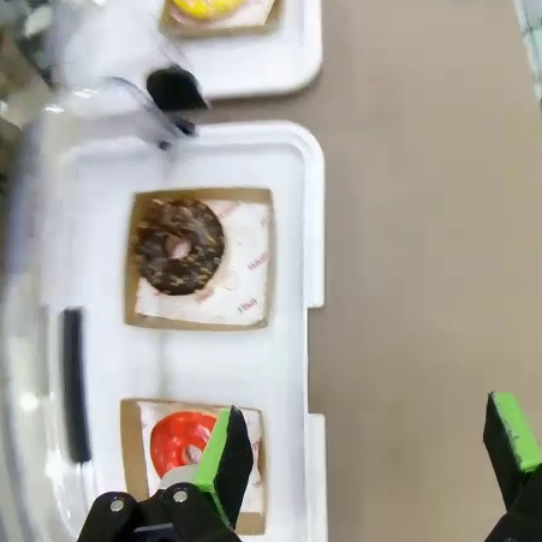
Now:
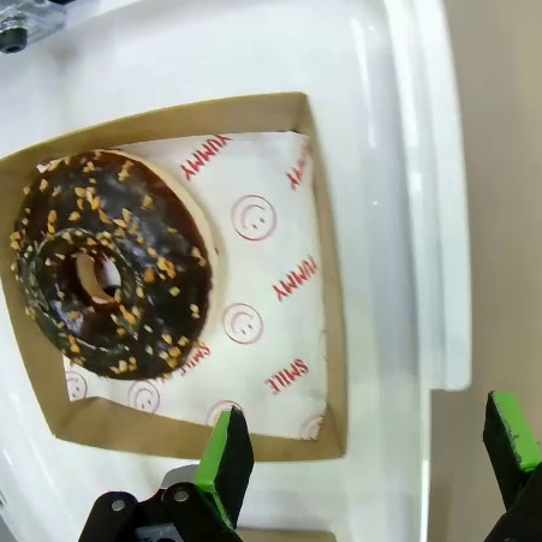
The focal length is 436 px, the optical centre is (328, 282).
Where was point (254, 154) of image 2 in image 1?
[248, 211]
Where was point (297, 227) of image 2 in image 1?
[260, 242]
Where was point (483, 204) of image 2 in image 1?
[337, 240]
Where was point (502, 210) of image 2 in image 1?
[345, 243]
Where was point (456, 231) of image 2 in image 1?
[317, 241]
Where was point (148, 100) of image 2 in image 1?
[209, 184]
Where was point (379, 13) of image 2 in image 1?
[302, 162]
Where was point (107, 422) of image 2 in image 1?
[155, 321]
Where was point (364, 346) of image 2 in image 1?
[281, 295]
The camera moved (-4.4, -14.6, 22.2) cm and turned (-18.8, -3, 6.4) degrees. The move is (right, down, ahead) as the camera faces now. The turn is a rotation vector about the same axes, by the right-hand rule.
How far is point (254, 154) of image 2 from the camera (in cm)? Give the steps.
Match in image 1: (248, 211)
Lens distortion: small
Without the rotation = (248, 211) rotated by (18.8, 3, -6.4) degrees = (247, 61)
Shift in y = 61 - 154 = -93 px
Pixels from centre = 61 - 282 = -221 px
Depth = (focal length * move down - pixels from centre * move ahead) / shift = (436 * (-14.6) - (-221) * 22.2) / (-93) = (-6365.6 - (-4906.2)) / (-93) = -1459.4 / (-93) = 15.7 cm
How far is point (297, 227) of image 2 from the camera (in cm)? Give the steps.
Match in image 1: (260, 242)
Lens distortion: small
Without the rotation = (260, 242) rotated by (18.8, 3, -6.4) degrees = (266, 96)
Shift in y = 96 - 227 = -131 px
Pixels from centre = 96 - 282 = -186 px
Depth = (focal length * move down - pixels from centre * move ahead) / shift = (436 * (-14.6) - (-186) * 22.2) / (-131) = (-6365.6 - (-4129.2)) / (-131) = -2236.4 / (-131) = 17.1 cm
